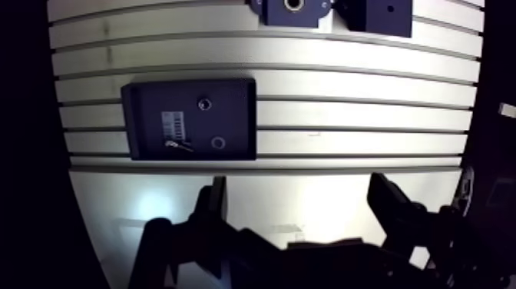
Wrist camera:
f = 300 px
> How far do you reckon the bearing @ [218, 142] is from the dark cube @ [387, 15]?
324 millimetres
> will need to grip the white label @ [172, 123], how wide is it
37 millimetres
